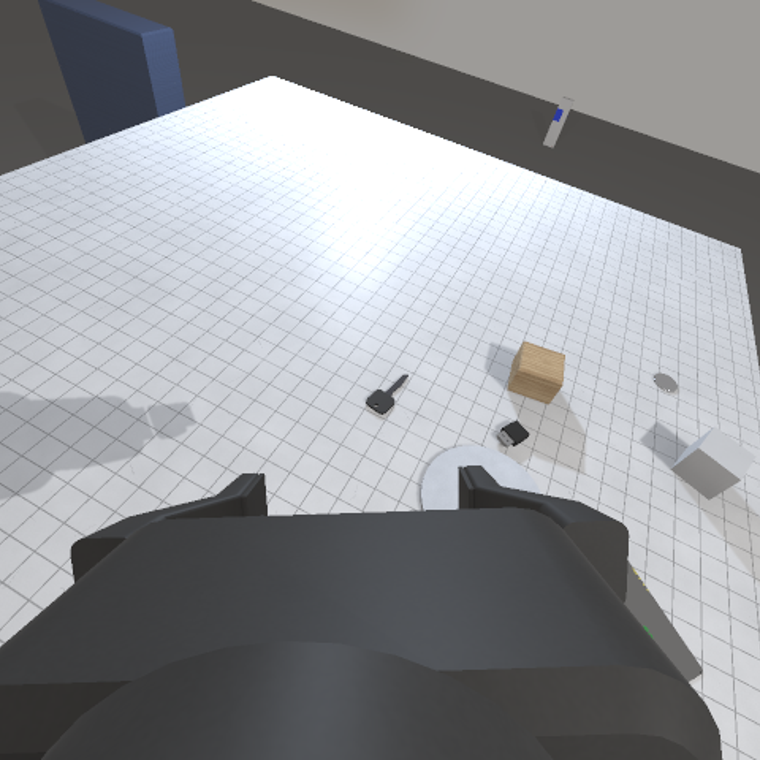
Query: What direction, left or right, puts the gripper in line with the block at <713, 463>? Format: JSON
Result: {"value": "right"}
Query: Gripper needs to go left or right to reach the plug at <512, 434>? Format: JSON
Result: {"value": "right"}
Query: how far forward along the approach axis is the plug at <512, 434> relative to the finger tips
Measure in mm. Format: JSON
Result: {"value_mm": 259}
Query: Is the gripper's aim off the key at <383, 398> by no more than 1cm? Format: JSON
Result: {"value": false}
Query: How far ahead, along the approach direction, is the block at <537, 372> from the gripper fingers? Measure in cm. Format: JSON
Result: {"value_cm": 28.7}
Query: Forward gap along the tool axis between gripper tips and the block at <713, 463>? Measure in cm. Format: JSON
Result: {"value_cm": 23.7}
